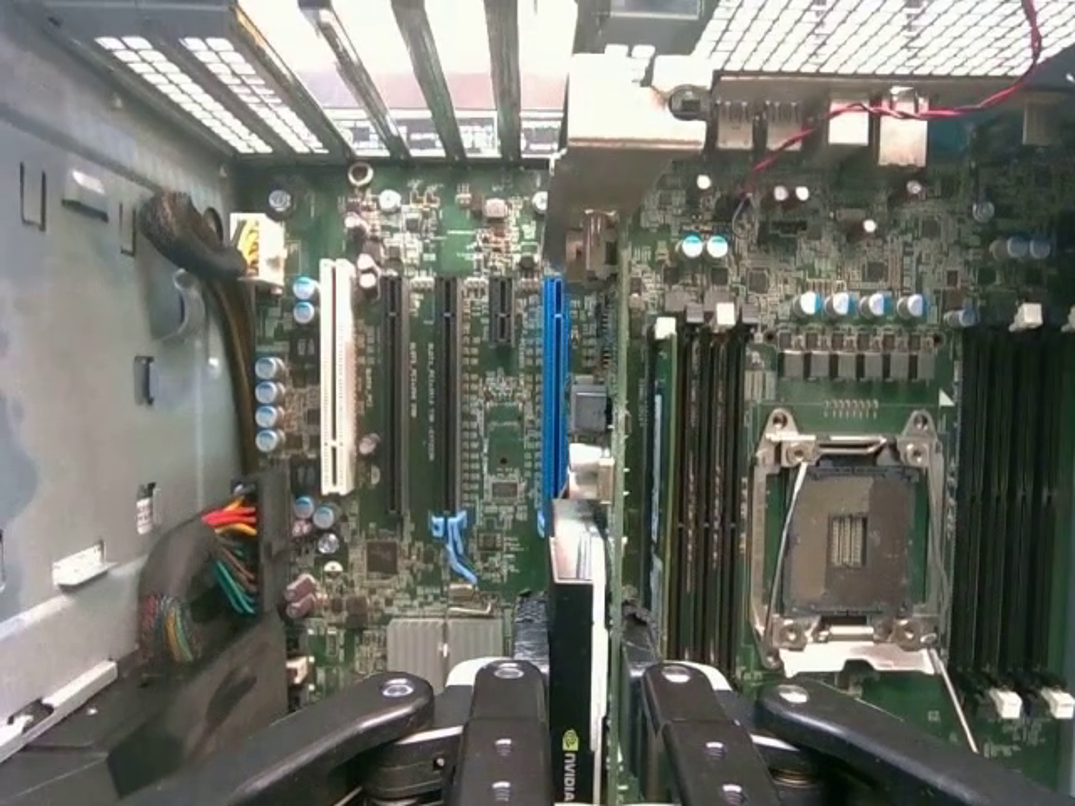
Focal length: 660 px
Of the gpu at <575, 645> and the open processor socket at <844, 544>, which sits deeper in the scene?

open processor socket

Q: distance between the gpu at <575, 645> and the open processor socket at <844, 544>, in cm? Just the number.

18.0

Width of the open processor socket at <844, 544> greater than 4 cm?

Yes.

